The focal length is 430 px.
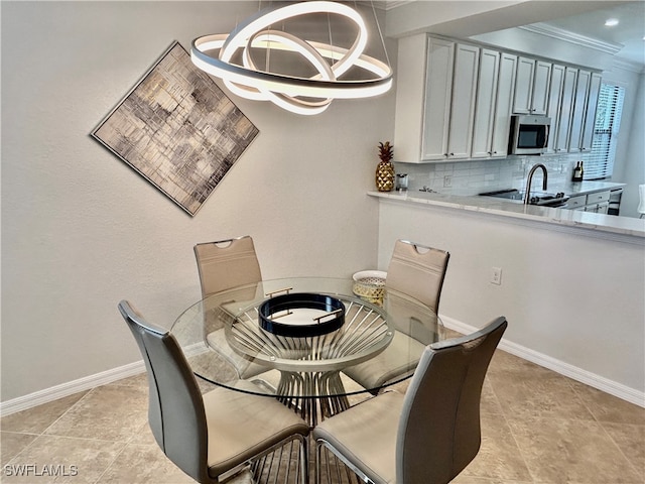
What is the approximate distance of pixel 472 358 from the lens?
1206 mm

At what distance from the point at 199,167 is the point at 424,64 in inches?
78.2

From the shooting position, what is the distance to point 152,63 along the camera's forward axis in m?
2.47

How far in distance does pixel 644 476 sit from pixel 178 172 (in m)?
2.85

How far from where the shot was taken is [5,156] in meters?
2.09

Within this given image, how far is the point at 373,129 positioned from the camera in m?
3.62

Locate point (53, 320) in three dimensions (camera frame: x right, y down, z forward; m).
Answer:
(-1.49, 0.43, 2.37)

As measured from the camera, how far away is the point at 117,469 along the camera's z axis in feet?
6.30

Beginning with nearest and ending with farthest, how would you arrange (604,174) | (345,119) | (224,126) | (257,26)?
(257,26) → (224,126) → (345,119) → (604,174)

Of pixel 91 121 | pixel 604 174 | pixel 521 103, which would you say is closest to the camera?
pixel 91 121

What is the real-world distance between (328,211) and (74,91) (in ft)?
6.27

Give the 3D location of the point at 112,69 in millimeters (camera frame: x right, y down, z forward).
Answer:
(-1145, -942, 2338)

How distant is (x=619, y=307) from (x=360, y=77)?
2.39 m

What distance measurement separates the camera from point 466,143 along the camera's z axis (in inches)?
154

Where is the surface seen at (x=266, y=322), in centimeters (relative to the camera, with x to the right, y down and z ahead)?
(-23, 33, 175)

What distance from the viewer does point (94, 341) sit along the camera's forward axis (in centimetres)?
253

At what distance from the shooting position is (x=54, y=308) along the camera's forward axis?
7.75 feet

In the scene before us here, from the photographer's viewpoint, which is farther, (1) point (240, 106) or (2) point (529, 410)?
(1) point (240, 106)

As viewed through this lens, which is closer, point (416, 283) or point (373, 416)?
point (373, 416)

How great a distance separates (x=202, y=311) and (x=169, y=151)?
1070mm

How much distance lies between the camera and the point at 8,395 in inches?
90.0

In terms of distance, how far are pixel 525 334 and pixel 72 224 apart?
9.50 ft

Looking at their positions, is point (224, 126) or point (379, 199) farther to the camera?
point (379, 199)
